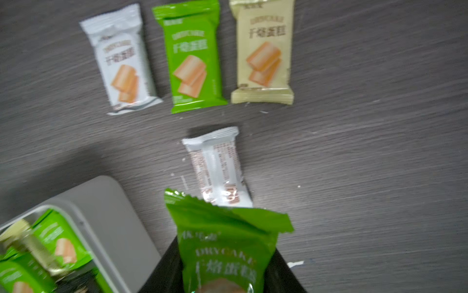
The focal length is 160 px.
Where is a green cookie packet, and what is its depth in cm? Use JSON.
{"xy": [52, 230], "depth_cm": 17.9}
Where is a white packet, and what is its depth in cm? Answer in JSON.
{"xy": [112, 29], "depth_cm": 15.3}
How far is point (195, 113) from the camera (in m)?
0.17
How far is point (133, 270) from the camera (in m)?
0.17
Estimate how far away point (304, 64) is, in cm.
14.8
